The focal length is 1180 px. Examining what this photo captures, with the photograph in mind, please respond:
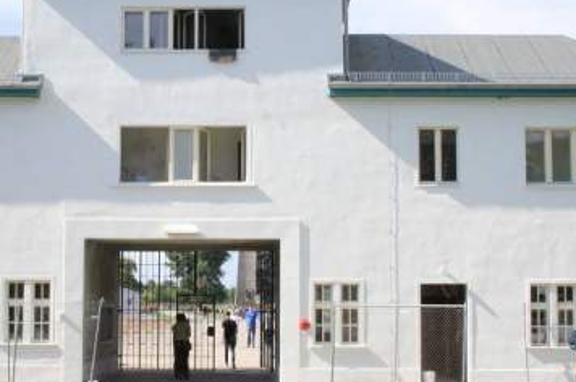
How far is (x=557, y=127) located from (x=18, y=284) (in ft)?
39.9

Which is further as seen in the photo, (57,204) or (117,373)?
(117,373)

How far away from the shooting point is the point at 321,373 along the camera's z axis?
24914mm

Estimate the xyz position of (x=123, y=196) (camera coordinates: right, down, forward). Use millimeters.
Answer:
(-3552, 122, 25321)

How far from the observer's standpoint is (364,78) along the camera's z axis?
25.9 m

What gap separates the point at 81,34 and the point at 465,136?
8654mm

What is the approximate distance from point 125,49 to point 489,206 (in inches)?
339

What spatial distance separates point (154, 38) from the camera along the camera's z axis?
25866 mm

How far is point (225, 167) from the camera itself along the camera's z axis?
2651cm

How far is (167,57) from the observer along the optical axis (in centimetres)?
2568

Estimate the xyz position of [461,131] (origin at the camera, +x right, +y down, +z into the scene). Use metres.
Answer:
(3.76, -1.28, 25.69)

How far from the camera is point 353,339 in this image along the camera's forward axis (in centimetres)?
2515

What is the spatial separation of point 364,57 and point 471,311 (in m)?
6.70

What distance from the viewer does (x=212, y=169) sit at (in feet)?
86.5

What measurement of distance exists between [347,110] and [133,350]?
19.7 meters

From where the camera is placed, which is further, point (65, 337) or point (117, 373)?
point (117, 373)

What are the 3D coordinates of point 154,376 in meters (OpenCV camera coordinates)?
(-3.35, 4.64, 29.37)

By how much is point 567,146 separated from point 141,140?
934 cm

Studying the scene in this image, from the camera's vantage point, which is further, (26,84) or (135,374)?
(135,374)

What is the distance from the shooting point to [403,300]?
25.2m

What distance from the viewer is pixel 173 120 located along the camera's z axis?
2550 cm
